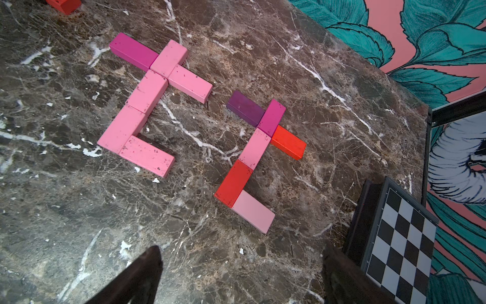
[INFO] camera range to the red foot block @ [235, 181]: 249 mm.
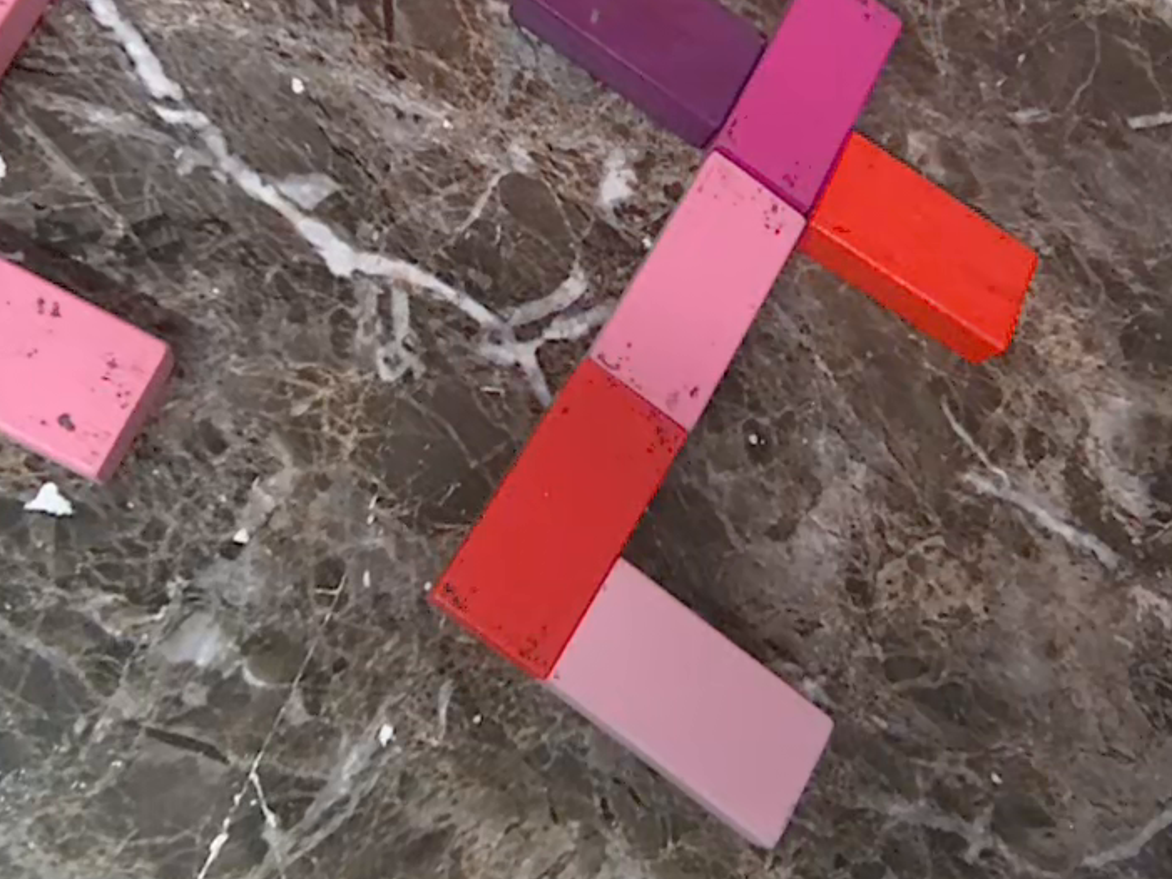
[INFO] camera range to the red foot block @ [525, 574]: 244 mm.
